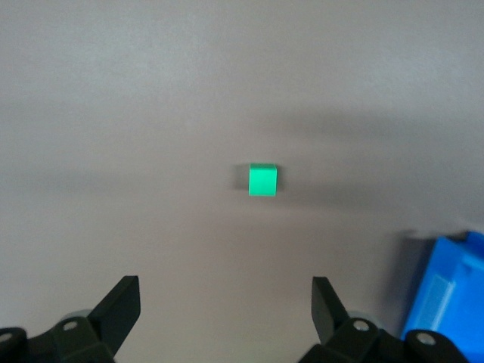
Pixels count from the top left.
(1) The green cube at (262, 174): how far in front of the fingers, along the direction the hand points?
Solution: Estimated 21 centimeters.
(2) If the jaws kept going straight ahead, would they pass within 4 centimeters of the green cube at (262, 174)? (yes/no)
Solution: no
